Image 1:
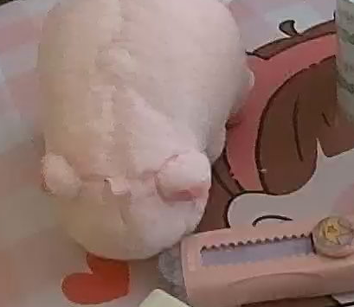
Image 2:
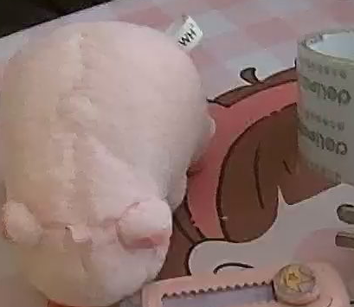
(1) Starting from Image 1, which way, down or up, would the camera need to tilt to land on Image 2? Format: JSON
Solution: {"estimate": "up"}
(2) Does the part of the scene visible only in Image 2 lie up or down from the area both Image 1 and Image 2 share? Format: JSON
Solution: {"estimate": "up"}
